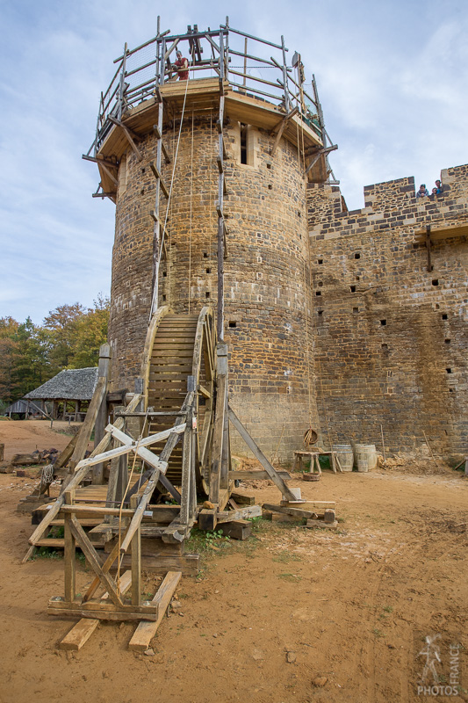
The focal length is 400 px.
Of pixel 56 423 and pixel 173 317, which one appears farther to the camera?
pixel 56 423

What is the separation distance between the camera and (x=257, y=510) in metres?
5.65

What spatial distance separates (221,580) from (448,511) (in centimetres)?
464

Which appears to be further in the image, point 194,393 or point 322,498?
point 322,498

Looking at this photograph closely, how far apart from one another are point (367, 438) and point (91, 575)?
31.8ft

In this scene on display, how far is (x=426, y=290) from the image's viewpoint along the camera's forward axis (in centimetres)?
1236

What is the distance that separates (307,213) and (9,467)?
1189cm

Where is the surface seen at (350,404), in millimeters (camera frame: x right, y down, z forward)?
(3613, 1644, 12492)

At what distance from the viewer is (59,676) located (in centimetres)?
265

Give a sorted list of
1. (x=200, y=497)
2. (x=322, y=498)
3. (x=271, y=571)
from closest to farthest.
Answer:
1. (x=271, y=571)
2. (x=200, y=497)
3. (x=322, y=498)

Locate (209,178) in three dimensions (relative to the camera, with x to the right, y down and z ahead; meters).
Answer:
(-0.70, -4.92, 11.52)

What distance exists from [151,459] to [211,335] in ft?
11.4

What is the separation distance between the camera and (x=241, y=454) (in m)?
10.3

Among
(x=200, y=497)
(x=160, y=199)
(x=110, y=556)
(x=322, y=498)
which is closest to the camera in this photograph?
(x=110, y=556)

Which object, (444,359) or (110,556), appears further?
(444,359)

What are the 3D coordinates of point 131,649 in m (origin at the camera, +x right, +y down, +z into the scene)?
(-0.74, 2.15, 2.91)

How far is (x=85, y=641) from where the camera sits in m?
2.97

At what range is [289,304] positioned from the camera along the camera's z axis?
39.1 feet

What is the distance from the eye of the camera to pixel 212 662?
2.80m

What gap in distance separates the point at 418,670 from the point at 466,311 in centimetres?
1126

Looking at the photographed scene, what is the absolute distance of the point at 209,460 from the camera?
19.8ft

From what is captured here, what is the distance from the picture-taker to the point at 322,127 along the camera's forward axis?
1359 centimetres

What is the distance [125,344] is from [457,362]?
9624 mm
